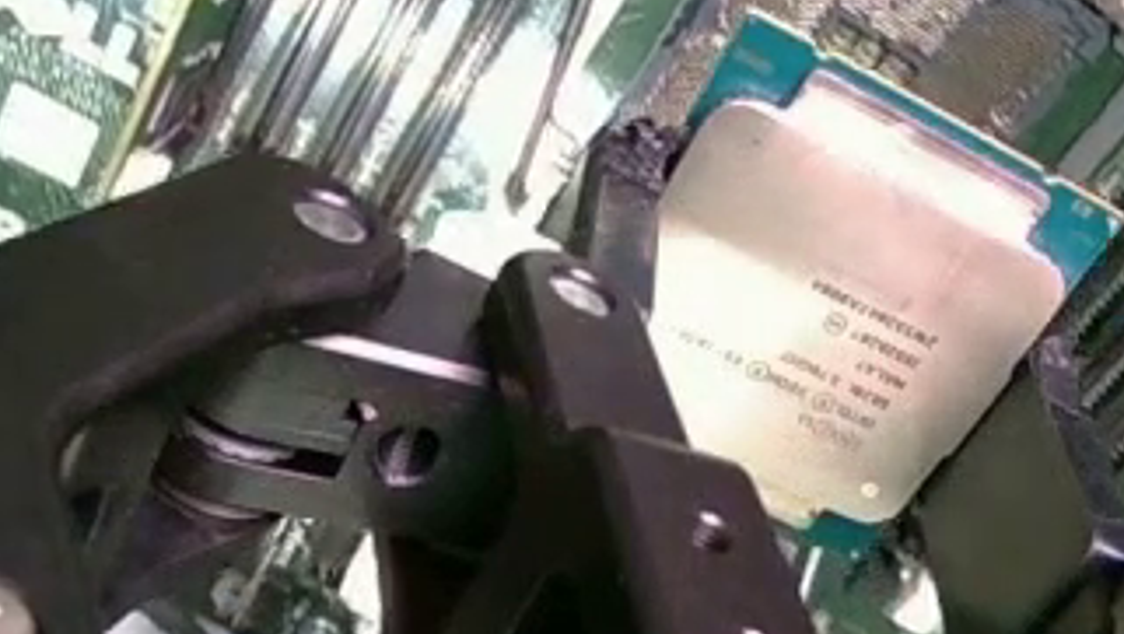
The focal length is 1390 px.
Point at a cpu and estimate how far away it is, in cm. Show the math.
Position in the image: (898, 264)
Edge pixels: (660, 195), (995, 391)
Apparent span = sqrt((995 - 660)^2 + (391 - 195)^2) = 388 px
Actual span ≈ 4.3 cm
Depth = focal length * actual span / apparent span = 1390 * 4.3 / 388 = 15.4 cm
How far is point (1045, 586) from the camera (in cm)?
13.1
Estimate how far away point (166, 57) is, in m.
0.164
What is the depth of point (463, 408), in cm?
10.7
